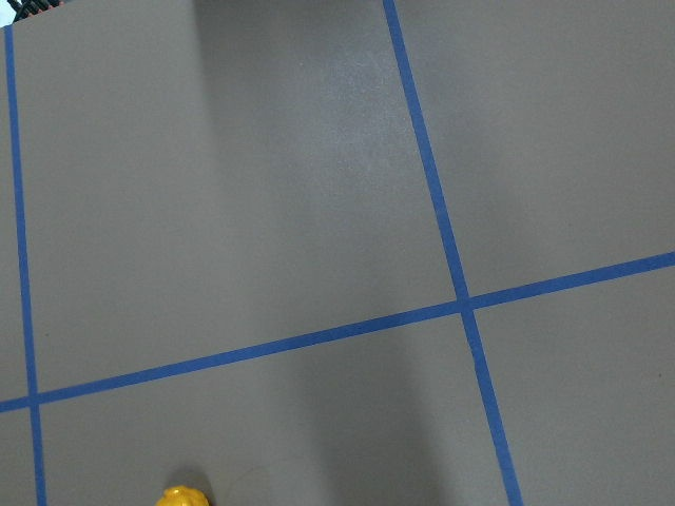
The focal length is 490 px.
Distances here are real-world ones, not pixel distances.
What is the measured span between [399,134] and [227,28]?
7.98 inches

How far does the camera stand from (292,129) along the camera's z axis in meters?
0.44

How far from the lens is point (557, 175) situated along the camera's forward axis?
15.39 inches

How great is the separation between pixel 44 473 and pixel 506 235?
457 millimetres

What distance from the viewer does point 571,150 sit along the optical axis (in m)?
0.39

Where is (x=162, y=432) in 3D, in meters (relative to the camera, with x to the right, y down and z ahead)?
(-0.152, 0.158, 0.422)

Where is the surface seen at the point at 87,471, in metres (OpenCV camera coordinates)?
(-0.223, 0.196, 0.431)

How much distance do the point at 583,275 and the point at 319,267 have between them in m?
0.21

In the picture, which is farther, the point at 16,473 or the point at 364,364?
the point at 16,473

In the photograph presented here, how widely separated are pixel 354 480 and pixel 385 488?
0.03 metres

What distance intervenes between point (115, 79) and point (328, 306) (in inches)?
12.45

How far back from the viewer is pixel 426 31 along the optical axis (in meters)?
0.43

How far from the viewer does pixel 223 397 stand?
41.7cm

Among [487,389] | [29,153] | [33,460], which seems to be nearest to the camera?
[487,389]

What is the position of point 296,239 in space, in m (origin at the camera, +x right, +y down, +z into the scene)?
(-0.036, -0.010, 0.425)

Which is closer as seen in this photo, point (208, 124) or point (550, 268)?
point (550, 268)

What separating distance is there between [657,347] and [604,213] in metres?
0.11

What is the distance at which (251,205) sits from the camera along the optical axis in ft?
1.44

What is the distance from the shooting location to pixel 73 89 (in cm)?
49.5

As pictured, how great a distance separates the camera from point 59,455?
438mm

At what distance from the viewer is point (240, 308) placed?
16.76 inches

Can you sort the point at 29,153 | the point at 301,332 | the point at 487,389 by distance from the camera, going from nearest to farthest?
the point at 487,389, the point at 301,332, the point at 29,153

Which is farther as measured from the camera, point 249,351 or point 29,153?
point 29,153
